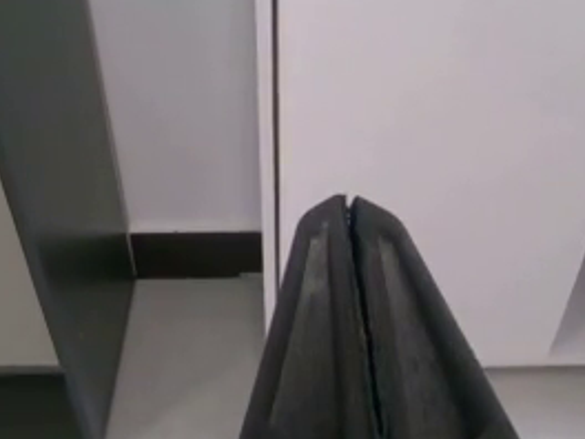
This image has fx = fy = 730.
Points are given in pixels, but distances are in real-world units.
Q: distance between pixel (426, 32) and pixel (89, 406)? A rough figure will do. 43 cm
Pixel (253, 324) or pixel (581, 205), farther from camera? pixel (253, 324)
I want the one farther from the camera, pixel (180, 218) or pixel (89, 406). pixel (180, 218)
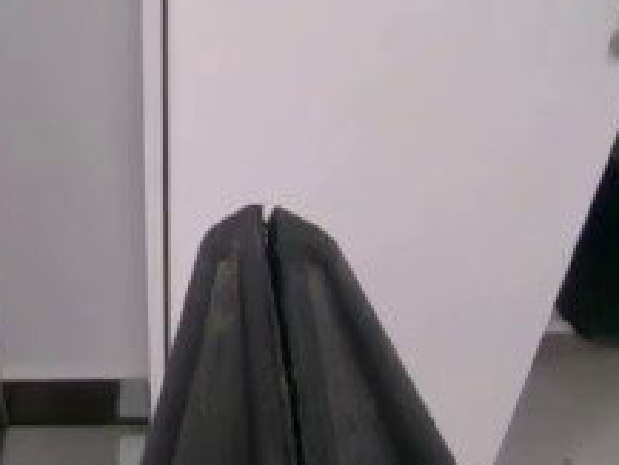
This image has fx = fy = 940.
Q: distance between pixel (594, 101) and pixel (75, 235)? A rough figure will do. 47 cm
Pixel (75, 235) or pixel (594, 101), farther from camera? pixel (75, 235)
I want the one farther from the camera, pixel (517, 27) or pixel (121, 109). pixel (121, 109)
